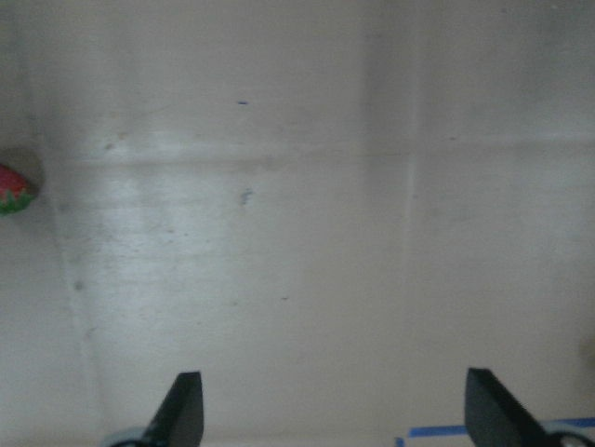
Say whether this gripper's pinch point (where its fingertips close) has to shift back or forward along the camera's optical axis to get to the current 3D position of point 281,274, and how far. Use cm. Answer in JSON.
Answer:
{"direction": "forward", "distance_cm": 15.3}

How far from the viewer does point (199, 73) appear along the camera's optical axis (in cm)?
26.9

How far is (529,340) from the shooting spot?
33.6 cm

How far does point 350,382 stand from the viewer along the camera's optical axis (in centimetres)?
34.4

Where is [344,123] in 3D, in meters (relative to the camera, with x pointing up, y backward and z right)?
(0.066, -0.281, 0.030)

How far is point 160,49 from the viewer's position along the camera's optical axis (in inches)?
10.38

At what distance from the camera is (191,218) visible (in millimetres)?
298

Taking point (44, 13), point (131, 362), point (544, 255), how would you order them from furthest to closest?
point (131, 362) → point (544, 255) → point (44, 13)

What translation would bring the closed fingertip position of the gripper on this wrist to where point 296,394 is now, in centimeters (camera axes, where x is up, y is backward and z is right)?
(-7.8, -18.6, -1.4)

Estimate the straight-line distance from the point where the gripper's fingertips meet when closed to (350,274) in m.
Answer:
0.16

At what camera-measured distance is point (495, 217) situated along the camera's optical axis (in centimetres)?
30.3

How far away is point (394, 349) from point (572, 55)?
23.5 centimetres

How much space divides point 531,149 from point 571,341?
16.0 cm

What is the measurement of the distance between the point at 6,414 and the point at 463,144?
1.335 feet

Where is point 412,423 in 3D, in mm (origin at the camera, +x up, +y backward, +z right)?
(-165, -359, 94)

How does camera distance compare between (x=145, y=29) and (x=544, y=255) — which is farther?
(x=544, y=255)

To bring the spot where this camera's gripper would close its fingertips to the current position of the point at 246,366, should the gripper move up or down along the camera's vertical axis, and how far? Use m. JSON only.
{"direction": "down", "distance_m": 0.053}

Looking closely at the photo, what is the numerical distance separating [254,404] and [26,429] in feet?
0.62

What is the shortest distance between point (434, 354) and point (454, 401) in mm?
51

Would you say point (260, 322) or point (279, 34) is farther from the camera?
point (260, 322)

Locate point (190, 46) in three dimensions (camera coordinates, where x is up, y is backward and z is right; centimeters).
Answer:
(10.9, -26.3, -6.6)

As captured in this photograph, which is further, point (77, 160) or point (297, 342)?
point (297, 342)

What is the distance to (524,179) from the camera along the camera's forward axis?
0.968ft

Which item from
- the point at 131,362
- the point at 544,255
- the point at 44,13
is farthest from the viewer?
the point at 131,362

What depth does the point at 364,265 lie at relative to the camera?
0.31 meters

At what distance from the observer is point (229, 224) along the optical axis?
30.1 centimetres

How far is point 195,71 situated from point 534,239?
259 mm
